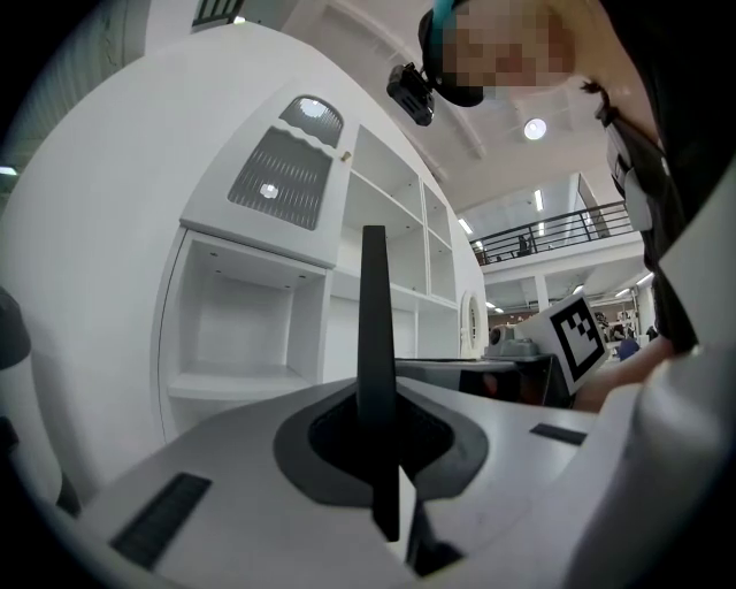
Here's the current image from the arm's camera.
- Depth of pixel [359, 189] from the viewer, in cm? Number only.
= 51.5
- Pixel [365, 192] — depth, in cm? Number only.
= 53.2
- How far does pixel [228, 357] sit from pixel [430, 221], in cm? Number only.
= 116.4
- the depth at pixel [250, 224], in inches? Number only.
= 9.9
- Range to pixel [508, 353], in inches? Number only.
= 4.6
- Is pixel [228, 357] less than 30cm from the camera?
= Nope.
